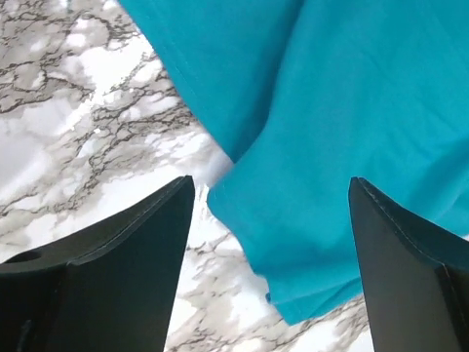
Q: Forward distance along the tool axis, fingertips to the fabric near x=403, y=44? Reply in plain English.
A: Measured along the approach axis, the fingertips are short of the fabric near x=403, y=44 by 0.144 m.
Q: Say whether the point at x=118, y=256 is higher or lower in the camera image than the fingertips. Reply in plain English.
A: In the camera image, the point at x=118, y=256 appears lower than the fingertips.
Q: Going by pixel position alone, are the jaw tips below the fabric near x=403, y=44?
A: Yes.
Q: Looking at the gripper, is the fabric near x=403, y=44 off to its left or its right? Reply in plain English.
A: Measured against the claw, the fabric near x=403, y=44 lies right.
